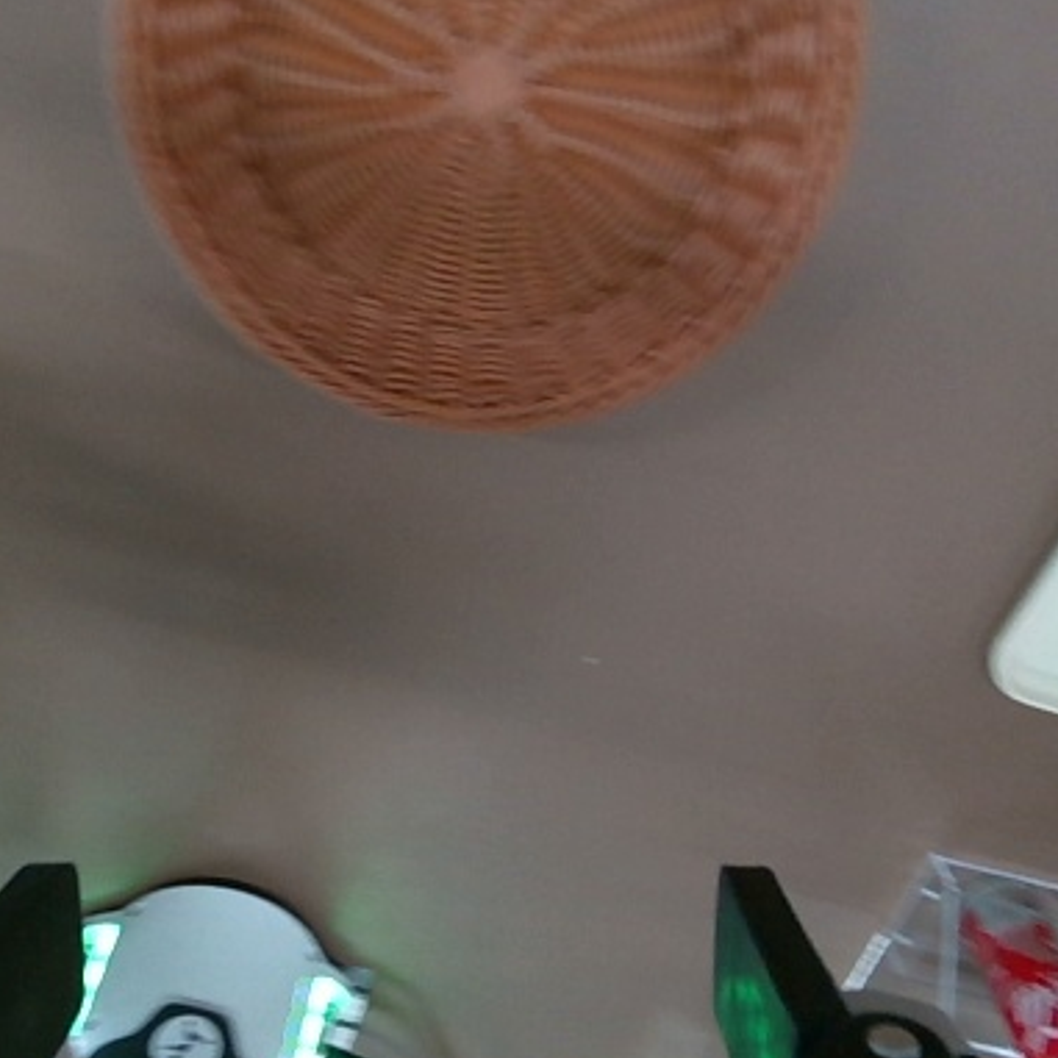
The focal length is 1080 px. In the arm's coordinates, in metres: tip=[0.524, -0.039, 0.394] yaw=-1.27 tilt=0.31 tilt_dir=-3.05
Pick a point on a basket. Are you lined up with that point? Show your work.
Basket: at (490, 126)
Where the gripper would land: (508, 282)
Offset right in the image ≈ -0.008 m
Offset up in the image ≈ 0.068 m
Image right, in the arm's axes = (cos(yaw), sin(yaw)) = (cos(-1.27), sin(-1.27)) = (0.296, -0.955)
Image up, in the arm's axes = (-sin(yaw), cos(yaw)) = (0.955, 0.296)
Move = offset right · image right + offset up · image up = -0.008 · (0.296, -0.955) + 0.068 · (0.955, 0.296) = (0.063, 0.028) m
Target = tip + move = (0.524, -0.039) + (0.063, 0.028) = (0.587, -0.011) m
Length of the move = √(0.063² + 0.028²) = 0.069 m
Lined up (within 0.02 m)? 0.069 ≥ 0.02, so no
